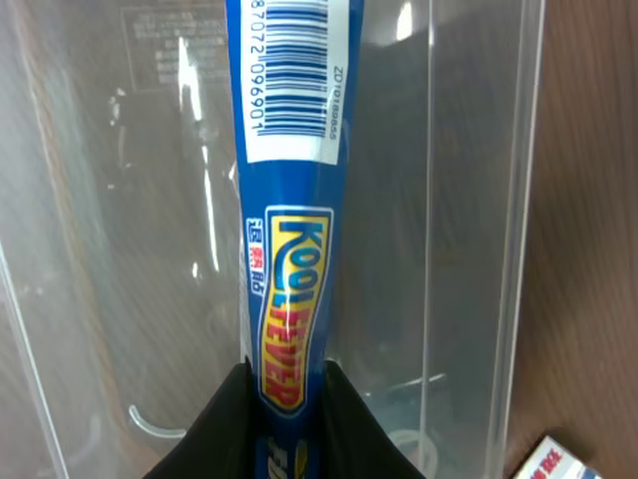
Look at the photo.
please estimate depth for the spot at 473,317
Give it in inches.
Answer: 9.9 inches
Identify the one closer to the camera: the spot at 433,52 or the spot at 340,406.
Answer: the spot at 340,406
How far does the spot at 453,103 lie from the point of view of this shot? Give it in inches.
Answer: 8.2 inches
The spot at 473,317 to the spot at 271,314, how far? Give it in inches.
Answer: 8.1 inches
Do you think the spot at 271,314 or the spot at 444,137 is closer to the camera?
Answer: the spot at 271,314
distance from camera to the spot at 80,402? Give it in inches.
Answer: 7.3 inches
